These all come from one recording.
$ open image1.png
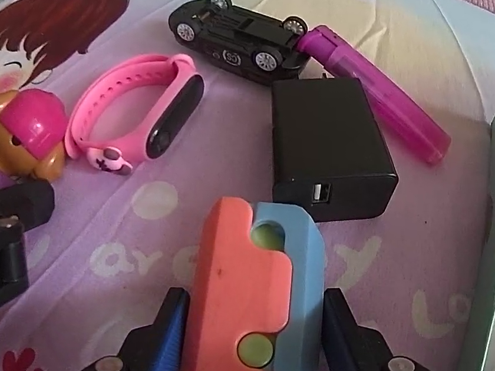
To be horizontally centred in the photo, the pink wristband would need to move right.
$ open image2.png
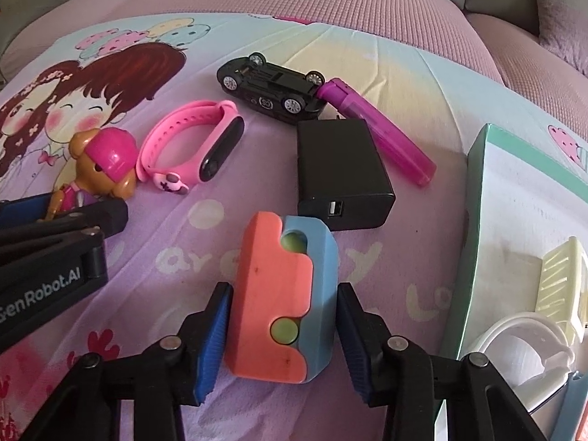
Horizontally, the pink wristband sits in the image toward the left.
